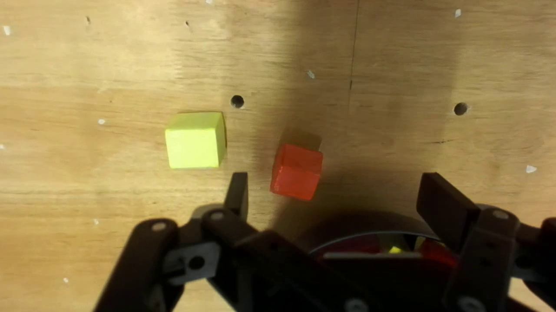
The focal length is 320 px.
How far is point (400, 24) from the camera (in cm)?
20.9
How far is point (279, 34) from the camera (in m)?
0.213
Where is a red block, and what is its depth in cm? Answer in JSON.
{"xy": [298, 172], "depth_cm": 20.7}
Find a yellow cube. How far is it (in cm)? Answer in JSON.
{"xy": [193, 144], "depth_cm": 20.9}
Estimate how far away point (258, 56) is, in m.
0.218
